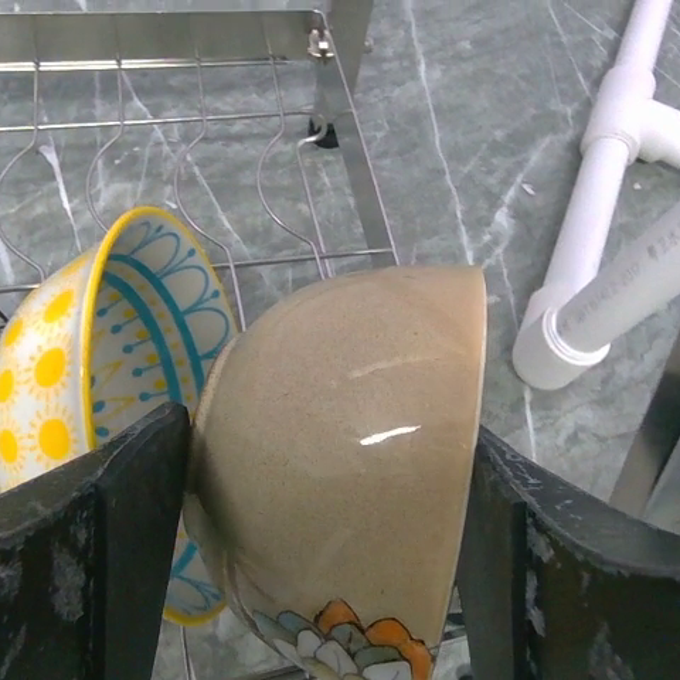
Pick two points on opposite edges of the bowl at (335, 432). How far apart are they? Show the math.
True size ≈ 4.9 cm
Edge pixels: (192, 448), (468, 481)
Size in pixels = √((468 - 192)² + (481 - 448)²) = 278 px
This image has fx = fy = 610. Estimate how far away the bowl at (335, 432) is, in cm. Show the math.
Depth = focal length × true size / size in pixels = 610 × 4.9 / 278 = 10.8 cm
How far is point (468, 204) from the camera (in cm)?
36.1
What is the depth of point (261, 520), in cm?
11.6
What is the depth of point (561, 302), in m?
0.296
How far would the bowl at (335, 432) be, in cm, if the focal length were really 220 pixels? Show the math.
Depth = focal length × true size / size in pixels = 220 × 4.9 / 278 = 3.9 cm
